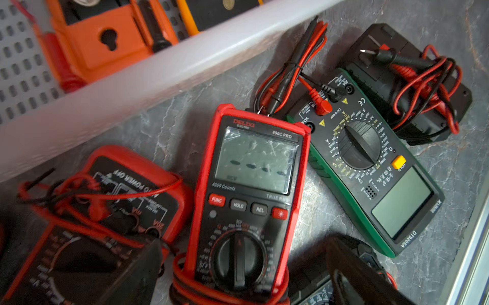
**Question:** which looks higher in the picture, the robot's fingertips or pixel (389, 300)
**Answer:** the robot's fingertips

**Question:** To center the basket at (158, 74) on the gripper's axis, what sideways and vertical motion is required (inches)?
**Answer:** 1.3 to the left, 3.3 up

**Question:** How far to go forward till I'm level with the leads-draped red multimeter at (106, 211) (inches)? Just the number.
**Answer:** 1.0

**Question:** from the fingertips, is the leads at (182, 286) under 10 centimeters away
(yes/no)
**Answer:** yes

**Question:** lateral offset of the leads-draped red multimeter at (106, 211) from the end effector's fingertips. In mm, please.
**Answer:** 94 to the left

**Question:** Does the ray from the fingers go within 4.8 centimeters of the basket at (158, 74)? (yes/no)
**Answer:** no

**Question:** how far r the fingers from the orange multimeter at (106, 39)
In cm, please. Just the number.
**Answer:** 15.2

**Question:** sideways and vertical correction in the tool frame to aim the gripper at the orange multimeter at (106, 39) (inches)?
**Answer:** 3.6 to the left, 3.9 up

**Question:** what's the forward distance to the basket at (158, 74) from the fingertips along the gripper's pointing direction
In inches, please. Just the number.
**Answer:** 0.4

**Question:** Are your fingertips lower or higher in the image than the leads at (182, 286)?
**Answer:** higher

